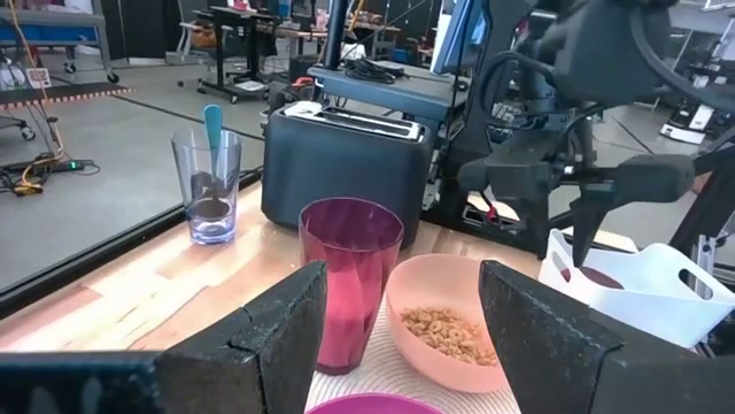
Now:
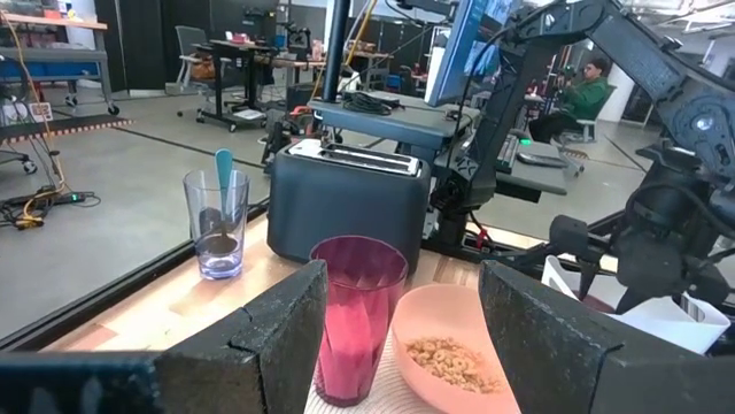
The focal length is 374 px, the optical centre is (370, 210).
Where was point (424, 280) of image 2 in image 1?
[423, 250]
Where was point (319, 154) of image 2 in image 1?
[316, 116]
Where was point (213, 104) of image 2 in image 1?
[214, 74]
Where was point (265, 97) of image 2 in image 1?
[268, 68]
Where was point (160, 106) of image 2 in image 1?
[160, 75]
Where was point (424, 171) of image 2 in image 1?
[426, 137]
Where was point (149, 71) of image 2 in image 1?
[148, 37]
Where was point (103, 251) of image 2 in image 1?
[103, 219]
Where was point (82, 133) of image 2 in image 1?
[80, 101]
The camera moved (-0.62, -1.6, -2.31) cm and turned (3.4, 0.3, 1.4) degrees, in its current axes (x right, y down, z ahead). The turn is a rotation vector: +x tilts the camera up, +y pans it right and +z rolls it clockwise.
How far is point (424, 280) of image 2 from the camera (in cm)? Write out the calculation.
Match in image 1: (423, 250)
Lens distortion: small
With the camera's turn undone = (423, 250) rotated by (-3.4, -0.3, -1.4) degrees = (423, 271)
Disparity in y = 271 - 280 = -9 px, too small to triangulate
Depth by eye ≈ 61.3 cm
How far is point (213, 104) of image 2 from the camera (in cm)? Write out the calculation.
Match in image 1: (214, 74)
Lens distortion: small
With the camera's turn undone = (214, 74) rotated by (-3.4, -0.3, -1.4) degrees = (212, 102)
Disparity in y = 102 - 104 = -2 px, too small to triangulate
Depth by eye ≈ 469.6 cm
